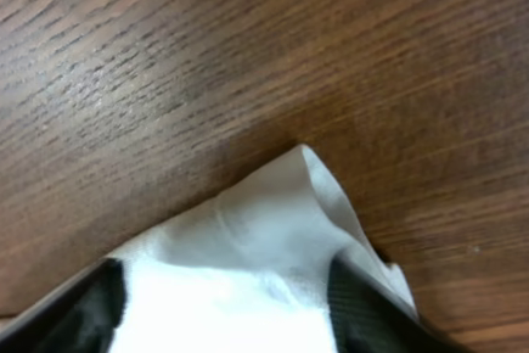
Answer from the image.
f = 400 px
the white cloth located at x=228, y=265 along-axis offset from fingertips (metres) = 0.012
